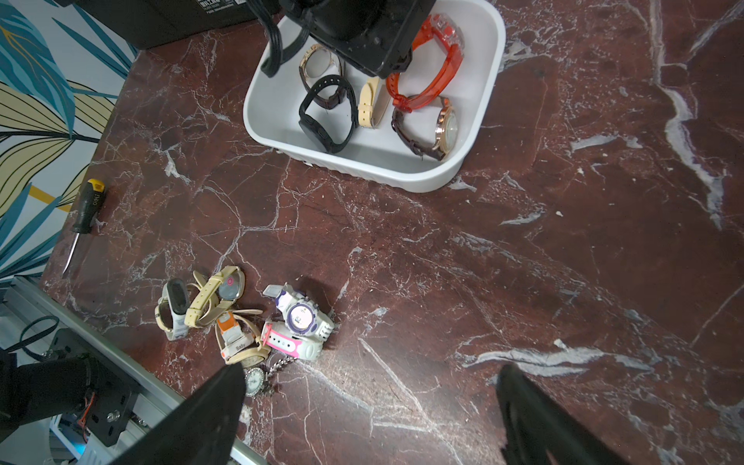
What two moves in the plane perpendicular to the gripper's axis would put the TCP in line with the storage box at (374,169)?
Right by 0.6 cm and up by 3.1 cm.
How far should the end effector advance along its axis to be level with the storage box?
Approximately 15.3 cm.
